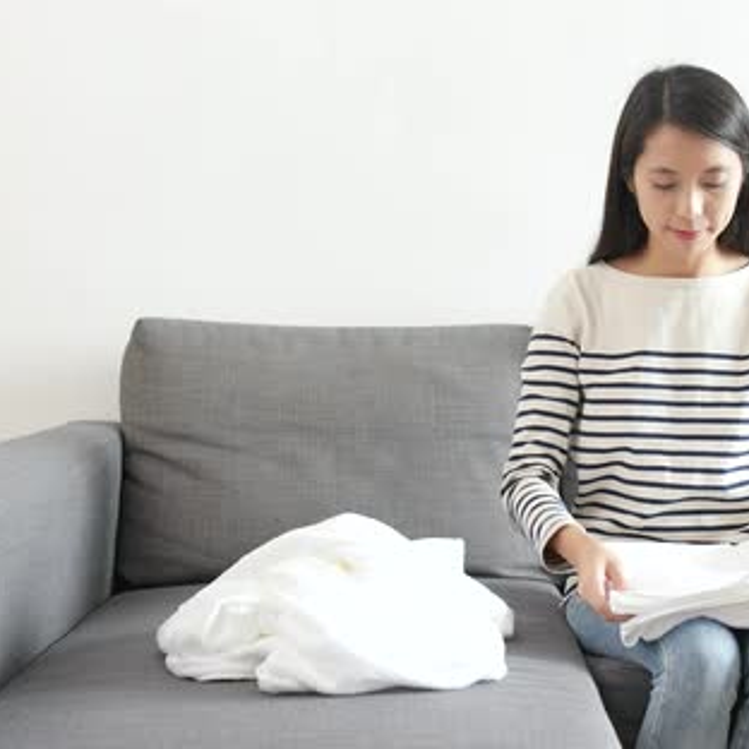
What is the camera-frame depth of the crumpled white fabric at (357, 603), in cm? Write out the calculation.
Opposite edges: (160, 626), (515, 626)
Real size parallel to the image plane ≈ 37.4 cm
Size in pixels = 515 - 160 = 355 px
Focal length ≈ 1630 px
Depth = focal length * real size / size in pixels = 1630 * 37.4 / 355 = 171.7 cm
